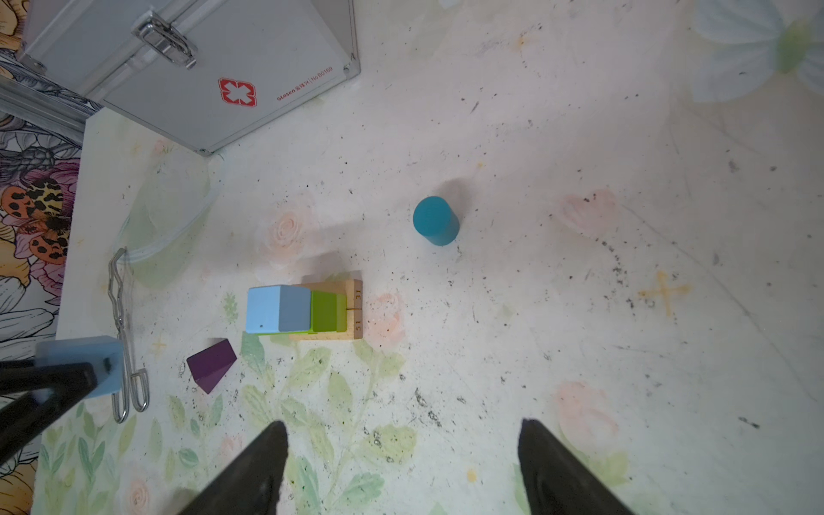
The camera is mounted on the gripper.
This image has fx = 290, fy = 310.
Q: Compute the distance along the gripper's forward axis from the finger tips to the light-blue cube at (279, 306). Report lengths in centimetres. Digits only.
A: 9.8
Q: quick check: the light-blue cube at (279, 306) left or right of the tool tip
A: left
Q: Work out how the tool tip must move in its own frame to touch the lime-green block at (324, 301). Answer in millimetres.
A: left 60, then down 34, then forward 133
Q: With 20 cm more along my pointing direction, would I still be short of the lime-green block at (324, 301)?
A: no
